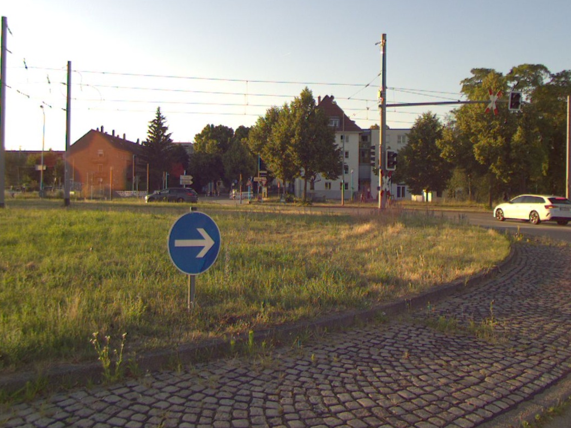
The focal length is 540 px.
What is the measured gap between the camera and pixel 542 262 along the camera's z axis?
33.0 feet

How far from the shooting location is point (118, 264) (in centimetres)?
717

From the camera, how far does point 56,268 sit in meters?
6.83

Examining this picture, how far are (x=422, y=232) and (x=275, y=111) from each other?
2247 inches

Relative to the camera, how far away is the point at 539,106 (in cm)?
4880

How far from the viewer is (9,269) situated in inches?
260

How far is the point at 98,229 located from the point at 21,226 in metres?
1.65

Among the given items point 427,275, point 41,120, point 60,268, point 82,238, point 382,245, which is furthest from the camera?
point 41,120

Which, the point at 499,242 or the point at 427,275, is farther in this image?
the point at 499,242

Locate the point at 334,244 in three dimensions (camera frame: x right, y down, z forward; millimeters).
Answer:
(956, 563, 10694)

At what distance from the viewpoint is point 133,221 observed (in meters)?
13.6

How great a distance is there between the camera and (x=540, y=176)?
6084 centimetres

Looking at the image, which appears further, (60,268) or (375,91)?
(375,91)

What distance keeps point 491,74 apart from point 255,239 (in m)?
41.9

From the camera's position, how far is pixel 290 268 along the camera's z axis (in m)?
7.45

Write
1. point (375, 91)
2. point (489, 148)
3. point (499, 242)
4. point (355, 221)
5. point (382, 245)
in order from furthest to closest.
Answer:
point (489, 148), point (375, 91), point (355, 221), point (499, 242), point (382, 245)

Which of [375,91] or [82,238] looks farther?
[375,91]

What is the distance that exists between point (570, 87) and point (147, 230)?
4820 cm

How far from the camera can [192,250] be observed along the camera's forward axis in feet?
17.1

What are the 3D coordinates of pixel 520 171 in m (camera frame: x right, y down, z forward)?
(23.77, -4.21, 55.85)

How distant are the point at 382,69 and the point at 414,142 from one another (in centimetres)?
3451

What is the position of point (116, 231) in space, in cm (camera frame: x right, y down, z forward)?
(-348, 34, 1091)

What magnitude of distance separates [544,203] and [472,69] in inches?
1191
